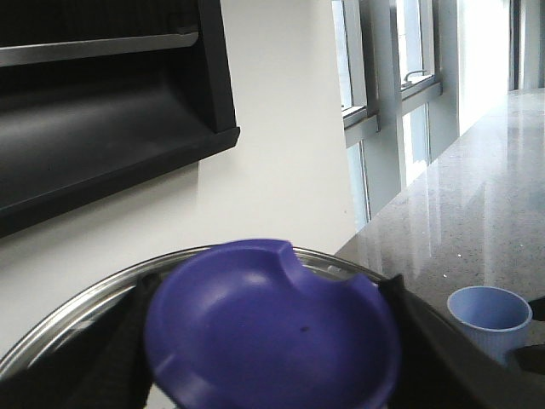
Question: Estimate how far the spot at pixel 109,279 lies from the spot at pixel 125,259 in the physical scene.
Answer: 284 mm

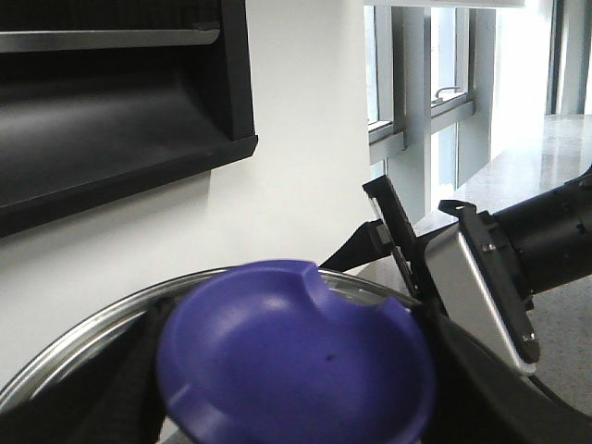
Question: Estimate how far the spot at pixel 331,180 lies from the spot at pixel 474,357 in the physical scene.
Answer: 675 mm

